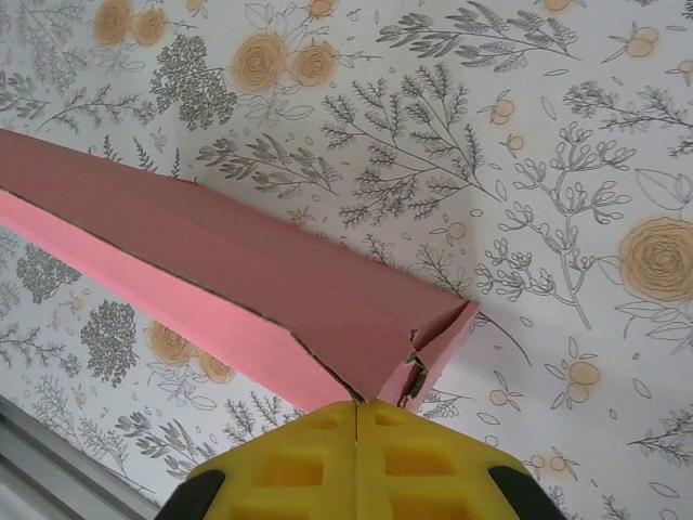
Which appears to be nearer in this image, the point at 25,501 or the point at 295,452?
the point at 295,452

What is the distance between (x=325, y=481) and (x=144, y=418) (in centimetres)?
28.5

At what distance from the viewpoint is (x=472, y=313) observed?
206 mm

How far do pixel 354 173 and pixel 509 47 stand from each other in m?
0.11

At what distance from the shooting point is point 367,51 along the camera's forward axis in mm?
253

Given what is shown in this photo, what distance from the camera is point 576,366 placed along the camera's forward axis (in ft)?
0.67

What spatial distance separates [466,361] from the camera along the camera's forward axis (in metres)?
0.22

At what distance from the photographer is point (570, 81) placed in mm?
213

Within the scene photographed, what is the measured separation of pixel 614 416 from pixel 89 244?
0.23 m

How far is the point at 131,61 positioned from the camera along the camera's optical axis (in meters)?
0.32

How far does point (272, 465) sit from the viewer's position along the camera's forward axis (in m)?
0.07

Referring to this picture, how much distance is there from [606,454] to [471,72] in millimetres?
206

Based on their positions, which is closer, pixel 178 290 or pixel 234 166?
pixel 178 290

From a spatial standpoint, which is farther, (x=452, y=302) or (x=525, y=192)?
(x=525, y=192)

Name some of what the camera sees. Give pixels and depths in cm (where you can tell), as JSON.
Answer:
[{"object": "flowered table", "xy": [520, 164], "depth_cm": 22.0}, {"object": "paper box", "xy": [217, 271]}]

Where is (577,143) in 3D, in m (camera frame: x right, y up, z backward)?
(0.115, 0.058, -0.211)

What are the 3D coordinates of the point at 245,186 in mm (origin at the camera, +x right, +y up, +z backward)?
(-69, 48, -278)

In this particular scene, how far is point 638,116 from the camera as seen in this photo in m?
0.20
